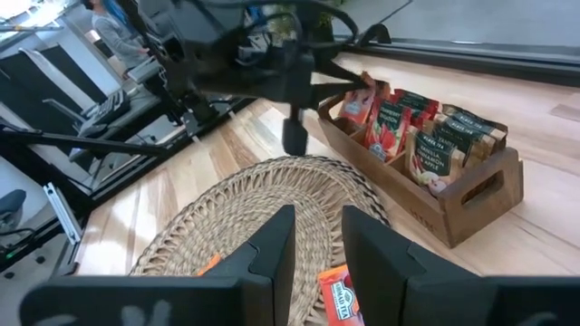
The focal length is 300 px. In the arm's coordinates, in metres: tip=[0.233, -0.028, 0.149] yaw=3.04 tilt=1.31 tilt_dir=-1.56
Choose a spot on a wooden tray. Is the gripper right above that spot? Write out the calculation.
Wooden tray: at (453, 204)
Spot straight below the gripper: below the image
Gap right in the image ≈ 0.072 m
Gap up in the image ≈ 0.084 m
Image right, in the arm's axes = (cos(yaw), sin(yaw)) = (cos(3.04), sin(3.04)) = (-0.995, 0.101)
Image up, in the arm's axes = (-sin(yaw), cos(yaw)) = (-0.101, -0.995)
Move = gap right * image right + gap up * image up = 0.072 * (-0.995, 0.101) + 0.084 * (-0.101, -0.995) = (-0.080, -0.076) m
Target = tip + move = (0.233, -0.028) + (-0.080, -0.076) = (0.153, -0.104) m
Length of the move = sqrt((-0.080)^2 + (-0.076)^2) = 0.110 m
Lined up (within 0.02 m)? 0.110 >= 0.02, so no
